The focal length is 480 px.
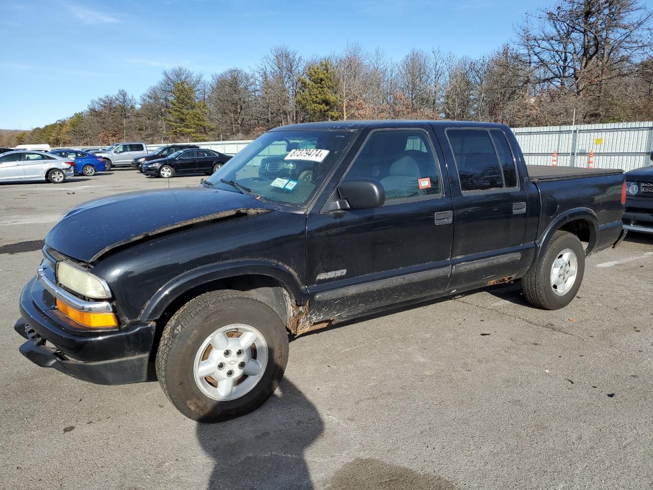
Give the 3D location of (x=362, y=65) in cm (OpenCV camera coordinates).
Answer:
(340, -1674, 4462)

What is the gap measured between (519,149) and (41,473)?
4.40m

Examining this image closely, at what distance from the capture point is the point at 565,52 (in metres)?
32.7

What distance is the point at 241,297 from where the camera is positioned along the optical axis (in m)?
3.00

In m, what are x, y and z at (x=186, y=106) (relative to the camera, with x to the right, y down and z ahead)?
(-17.60, -17.34, 60.22)

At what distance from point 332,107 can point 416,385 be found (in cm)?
4490

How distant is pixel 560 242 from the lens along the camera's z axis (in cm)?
480

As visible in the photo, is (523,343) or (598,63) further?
(598,63)

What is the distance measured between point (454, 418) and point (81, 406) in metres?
2.48

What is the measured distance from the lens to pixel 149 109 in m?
65.1

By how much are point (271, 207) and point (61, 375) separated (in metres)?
2.11

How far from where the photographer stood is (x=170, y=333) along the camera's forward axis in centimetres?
282

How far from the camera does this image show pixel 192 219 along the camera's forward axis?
298 cm

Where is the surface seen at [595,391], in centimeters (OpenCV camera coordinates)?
(192, 104, 342)

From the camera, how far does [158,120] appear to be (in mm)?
64875

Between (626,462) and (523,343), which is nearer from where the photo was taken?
(626,462)

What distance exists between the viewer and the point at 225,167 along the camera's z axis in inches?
171

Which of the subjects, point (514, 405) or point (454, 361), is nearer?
point (514, 405)

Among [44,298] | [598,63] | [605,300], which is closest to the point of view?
[44,298]

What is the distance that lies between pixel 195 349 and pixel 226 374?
0.31 metres

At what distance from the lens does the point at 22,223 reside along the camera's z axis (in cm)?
1089

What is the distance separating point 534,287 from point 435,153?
188cm

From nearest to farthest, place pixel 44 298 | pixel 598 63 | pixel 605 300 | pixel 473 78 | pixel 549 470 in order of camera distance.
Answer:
1. pixel 549 470
2. pixel 44 298
3. pixel 605 300
4. pixel 598 63
5. pixel 473 78
